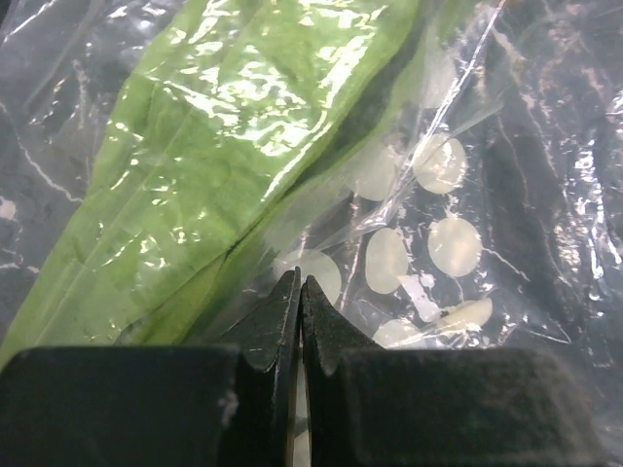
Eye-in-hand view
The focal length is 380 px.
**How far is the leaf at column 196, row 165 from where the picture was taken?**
Around 0.11 m.

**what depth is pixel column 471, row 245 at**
0.19 m.

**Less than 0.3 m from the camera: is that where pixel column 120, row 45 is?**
Yep.

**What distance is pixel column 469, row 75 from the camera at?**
Estimated at 0.21 m.

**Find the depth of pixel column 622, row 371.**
Looks like 0.21 m.

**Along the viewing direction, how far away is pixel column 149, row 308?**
0.10 m.

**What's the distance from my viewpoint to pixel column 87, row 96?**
Pixel column 87, row 96 sits about 0.14 m away.

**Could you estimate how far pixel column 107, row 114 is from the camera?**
About 0.14 m from the camera.

